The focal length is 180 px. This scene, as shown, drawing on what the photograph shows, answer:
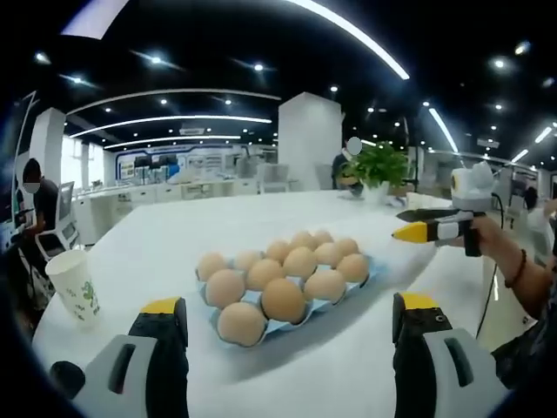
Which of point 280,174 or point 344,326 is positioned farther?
point 280,174

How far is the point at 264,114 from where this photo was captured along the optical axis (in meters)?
4.848

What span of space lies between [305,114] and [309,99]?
384mm

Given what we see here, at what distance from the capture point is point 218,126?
518.7 cm

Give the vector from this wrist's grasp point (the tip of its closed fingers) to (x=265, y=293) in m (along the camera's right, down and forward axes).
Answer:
(-0.016, 0.024, 0.032)

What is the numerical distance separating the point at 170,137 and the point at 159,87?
2490 millimetres

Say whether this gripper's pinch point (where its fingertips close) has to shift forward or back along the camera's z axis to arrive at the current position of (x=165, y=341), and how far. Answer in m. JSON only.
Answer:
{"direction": "back", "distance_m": 0.073}

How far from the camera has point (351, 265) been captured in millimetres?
206

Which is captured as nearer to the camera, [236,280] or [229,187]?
[236,280]

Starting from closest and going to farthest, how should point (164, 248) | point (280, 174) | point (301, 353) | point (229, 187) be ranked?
point (301, 353) < point (164, 248) < point (229, 187) < point (280, 174)

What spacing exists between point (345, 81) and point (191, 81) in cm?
313.0

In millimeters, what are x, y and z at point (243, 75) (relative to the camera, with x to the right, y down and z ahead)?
(-846, -2699, 2840)

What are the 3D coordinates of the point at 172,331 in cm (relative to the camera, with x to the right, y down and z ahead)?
(-5.2, 5.5, 6.0)

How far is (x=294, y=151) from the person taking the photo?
3837 mm

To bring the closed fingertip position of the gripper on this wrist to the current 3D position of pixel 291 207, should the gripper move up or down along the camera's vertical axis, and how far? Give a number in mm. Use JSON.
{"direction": "up", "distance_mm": 70}

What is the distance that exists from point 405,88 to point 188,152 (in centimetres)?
615.1

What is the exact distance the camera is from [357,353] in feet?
0.417

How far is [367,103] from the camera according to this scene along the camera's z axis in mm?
3639

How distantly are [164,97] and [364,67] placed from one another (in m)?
4.395

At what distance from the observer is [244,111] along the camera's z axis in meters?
4.577

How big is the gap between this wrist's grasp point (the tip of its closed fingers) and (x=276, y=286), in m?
0.040

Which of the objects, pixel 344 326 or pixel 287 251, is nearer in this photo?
pixel 344 326

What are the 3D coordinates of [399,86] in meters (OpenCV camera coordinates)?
(2.324, -2.584, 2.605)

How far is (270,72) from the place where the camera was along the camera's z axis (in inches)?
111.52

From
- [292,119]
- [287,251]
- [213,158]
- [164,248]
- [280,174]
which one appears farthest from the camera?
[213,158]

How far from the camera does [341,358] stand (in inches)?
4.91

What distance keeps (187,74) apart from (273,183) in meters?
2.832
